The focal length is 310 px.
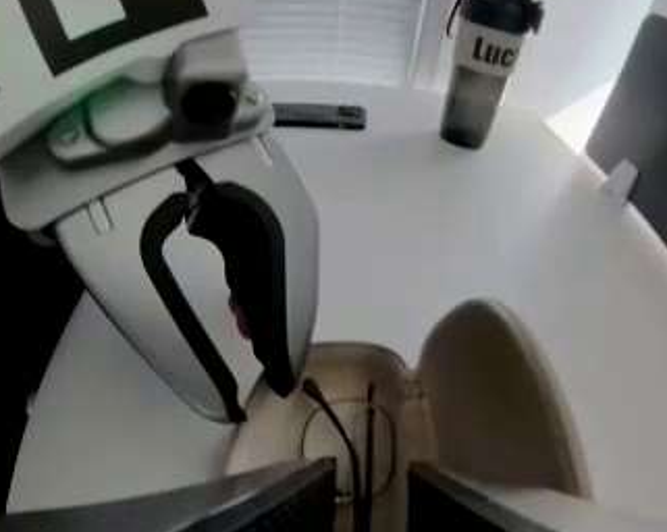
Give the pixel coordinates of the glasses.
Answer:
(356,449)

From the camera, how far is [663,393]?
0.512 feet

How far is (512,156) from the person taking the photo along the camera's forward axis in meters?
0.400

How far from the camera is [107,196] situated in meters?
0.098

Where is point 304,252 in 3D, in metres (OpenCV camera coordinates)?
(-0.013, -0.006, 0.139)

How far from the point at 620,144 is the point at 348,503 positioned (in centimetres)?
52.4

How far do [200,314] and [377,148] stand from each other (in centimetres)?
29.2

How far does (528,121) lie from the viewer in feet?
1.683

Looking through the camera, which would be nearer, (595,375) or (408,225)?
(595,375)

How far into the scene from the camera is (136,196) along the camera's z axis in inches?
4.07

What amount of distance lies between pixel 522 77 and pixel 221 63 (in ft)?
2.366

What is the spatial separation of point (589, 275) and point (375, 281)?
21.2 cm

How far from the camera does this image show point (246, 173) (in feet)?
0.413

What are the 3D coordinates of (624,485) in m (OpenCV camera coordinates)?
(0.183, 0.136, 0.119)

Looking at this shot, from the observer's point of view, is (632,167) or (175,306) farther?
(632,167)

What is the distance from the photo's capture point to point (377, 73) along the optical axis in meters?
0.622

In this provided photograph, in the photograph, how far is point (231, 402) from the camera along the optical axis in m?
0.116
